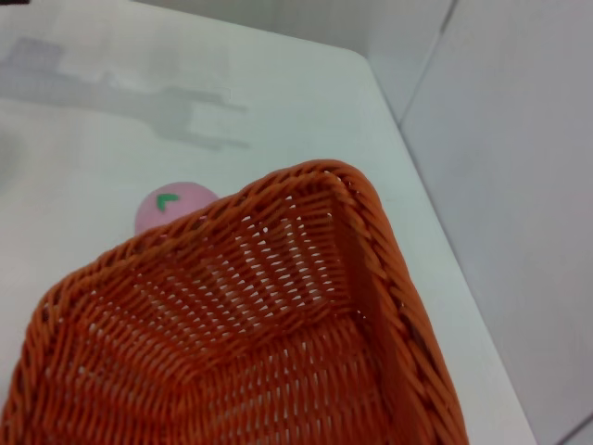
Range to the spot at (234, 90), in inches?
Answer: 24.1 inches
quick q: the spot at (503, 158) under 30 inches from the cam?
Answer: Yes
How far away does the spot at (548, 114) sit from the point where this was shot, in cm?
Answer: 38.9 centimeters
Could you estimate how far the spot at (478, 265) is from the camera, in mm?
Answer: 454 millimeters
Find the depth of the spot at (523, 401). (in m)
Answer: 0.392 meters
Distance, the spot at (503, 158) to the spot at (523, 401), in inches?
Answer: 7.1 inches
